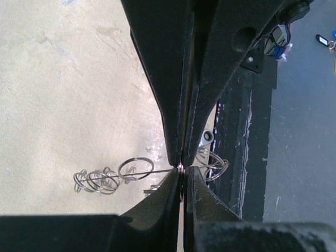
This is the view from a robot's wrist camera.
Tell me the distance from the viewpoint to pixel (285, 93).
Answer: About 46.5 cm
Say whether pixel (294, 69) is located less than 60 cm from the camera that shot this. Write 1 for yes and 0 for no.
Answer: 1
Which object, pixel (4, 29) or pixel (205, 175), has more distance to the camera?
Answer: Pixel (205, 175)
